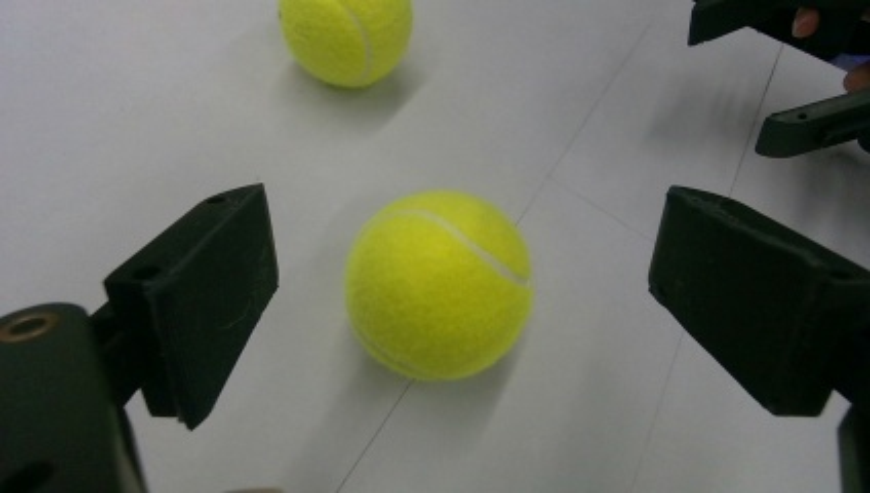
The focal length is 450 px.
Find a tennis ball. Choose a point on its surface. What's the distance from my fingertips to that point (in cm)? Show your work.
Where the fingertips would meet: at (454, 226), depth ≈ 10.8 cm
Tennis ball: at (440, 270), depth ≈ 13.1 cm
Ahead = object depth − fingertip depth = 13.1 − 10.8 = 2.3 cm
Right of the fingertips ≈ -0.3 cm
Down from the fingertips ≈ 1.2 cm
Total distance = √(ahead² + right² + down²) = √(2.3² + (-0.3)² + 1.2²) = 2.6 cm
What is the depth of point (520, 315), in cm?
14.6
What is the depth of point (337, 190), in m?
0.213
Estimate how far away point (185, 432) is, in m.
0.152
